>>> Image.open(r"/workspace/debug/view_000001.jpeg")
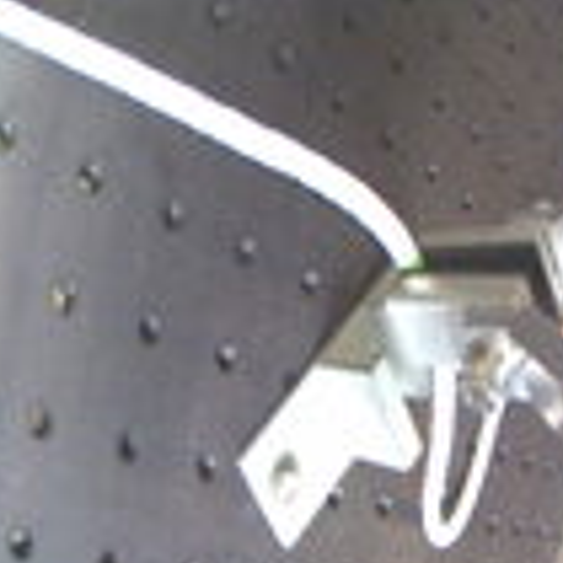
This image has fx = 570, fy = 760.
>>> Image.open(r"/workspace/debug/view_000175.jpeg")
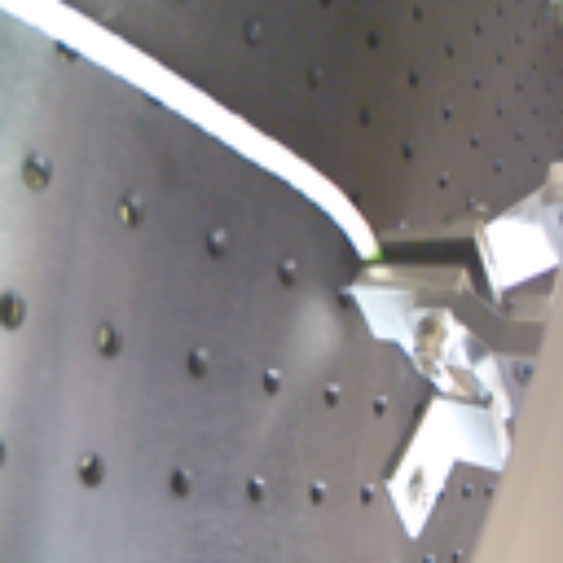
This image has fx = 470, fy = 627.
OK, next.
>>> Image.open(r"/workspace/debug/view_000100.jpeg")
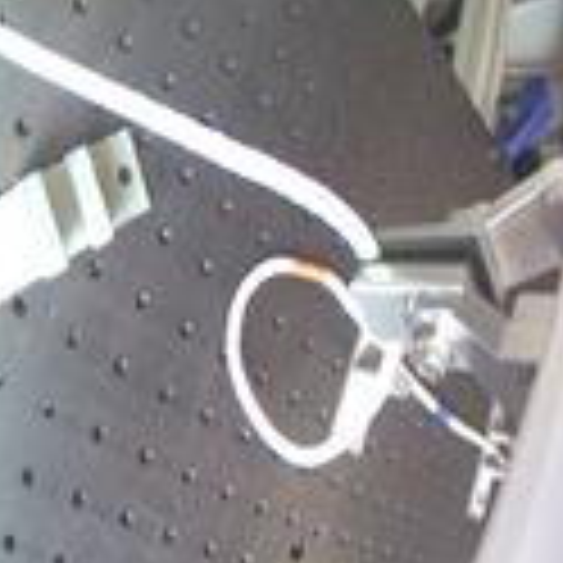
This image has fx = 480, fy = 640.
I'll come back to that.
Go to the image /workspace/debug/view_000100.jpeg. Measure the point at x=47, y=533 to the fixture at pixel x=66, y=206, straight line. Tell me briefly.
Best guess: 10.8 centimeters.

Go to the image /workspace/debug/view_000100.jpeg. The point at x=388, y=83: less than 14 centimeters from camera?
no

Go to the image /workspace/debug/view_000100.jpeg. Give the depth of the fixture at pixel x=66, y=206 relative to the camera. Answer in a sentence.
It's roughly 18.9 centimeters from the lens.

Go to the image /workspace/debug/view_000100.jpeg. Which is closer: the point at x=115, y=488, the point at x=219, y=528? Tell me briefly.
The point at x=115, y=488, it seems.

